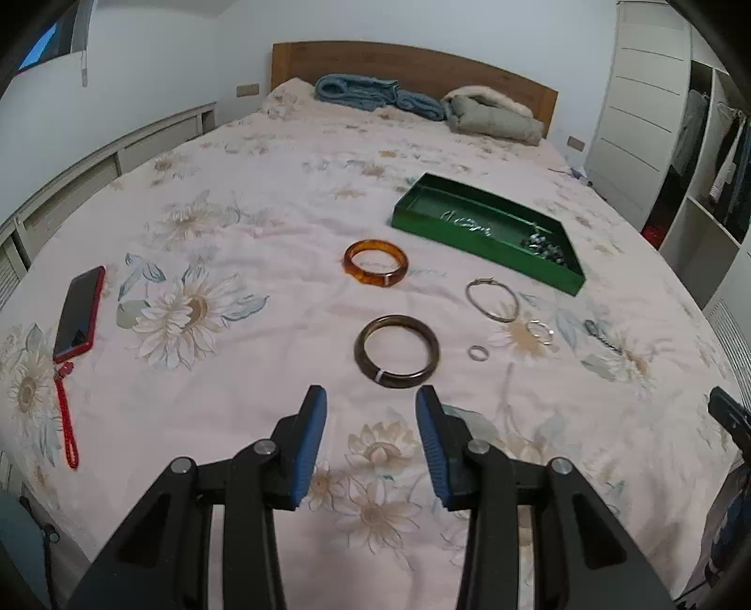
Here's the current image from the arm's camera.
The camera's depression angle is 45°.
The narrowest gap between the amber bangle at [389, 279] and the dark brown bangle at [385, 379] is 5 cm.
